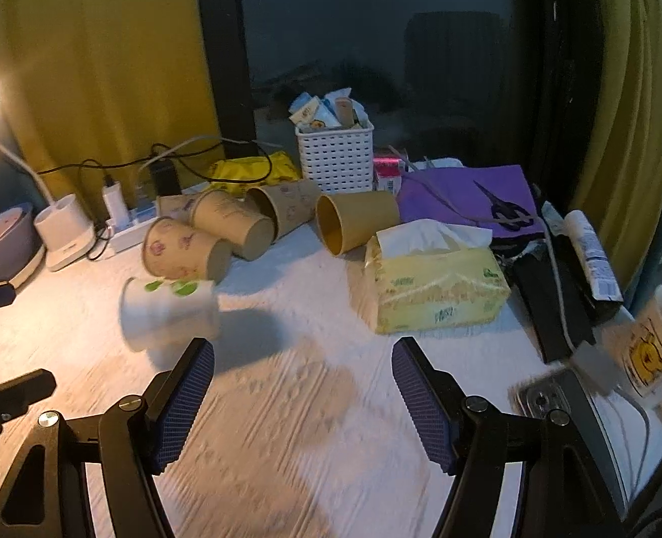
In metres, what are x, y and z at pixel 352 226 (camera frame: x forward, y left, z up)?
(0.314, -0.023, 0.043)

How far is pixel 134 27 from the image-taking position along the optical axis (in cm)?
24.3

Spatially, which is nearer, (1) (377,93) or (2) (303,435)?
(2) (303,435)

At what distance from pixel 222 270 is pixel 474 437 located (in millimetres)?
305

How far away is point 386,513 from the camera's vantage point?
6.05 inches

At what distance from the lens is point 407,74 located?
1.769 ft

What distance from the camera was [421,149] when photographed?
673mm

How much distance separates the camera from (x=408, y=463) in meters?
0.180

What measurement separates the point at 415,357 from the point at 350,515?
5.46 inches

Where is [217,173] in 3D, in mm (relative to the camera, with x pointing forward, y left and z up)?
(413, 164, 138)

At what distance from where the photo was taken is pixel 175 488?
16.0cm

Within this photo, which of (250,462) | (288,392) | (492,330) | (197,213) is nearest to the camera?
(250,462)

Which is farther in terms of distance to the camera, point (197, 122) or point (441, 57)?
point (441, 57)

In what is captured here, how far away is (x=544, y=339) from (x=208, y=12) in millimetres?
579

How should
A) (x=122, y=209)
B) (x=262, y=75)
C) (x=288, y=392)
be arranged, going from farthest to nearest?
1. (x=262, y=75)
2. (x=122, y=209)
3. (x=288, y=392)

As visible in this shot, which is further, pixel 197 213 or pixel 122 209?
pixel 122 209

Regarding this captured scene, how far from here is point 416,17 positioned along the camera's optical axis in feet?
1.516

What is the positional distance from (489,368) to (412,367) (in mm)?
175

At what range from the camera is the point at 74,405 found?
0.640ft

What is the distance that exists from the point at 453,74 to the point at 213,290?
70.5 centimetres

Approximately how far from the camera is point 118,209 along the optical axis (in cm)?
36.2

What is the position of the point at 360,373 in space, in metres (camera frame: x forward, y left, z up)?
(0.240, -0.025, -0.084)

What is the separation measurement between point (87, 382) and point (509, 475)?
37.1cm
